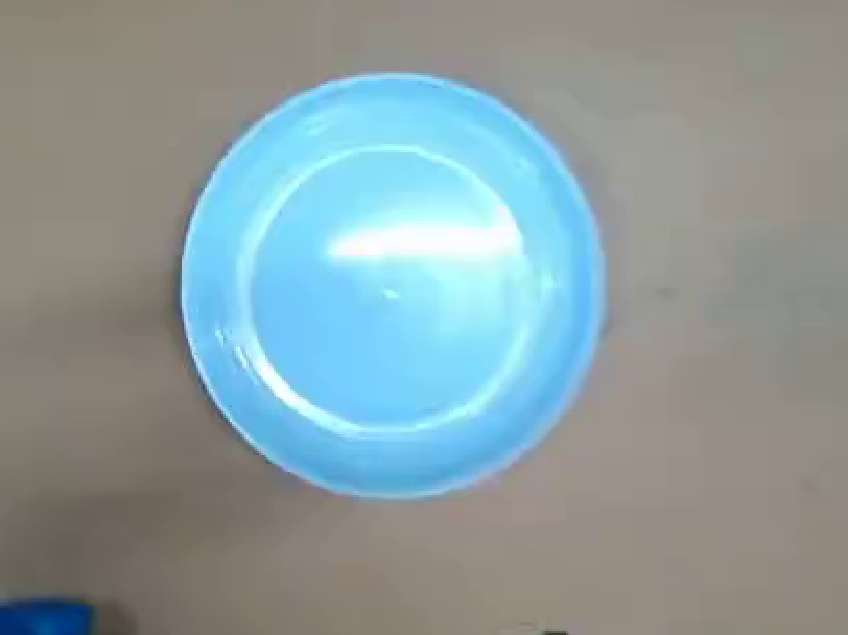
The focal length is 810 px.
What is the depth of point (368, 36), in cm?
37.9
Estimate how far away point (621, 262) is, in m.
0.405
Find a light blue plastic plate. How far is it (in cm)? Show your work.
Pixel: (391, 272)
Opposite edges: (182, 286), (602, 286)
Size in pixels = 602 - 182 = 420 px
True size ≈ 19.6 cm
Distance from the camera = focal length · true size / size in pixels = 810 · 19.6 / 420 = 37.8 cm
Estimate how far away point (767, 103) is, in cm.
39.7
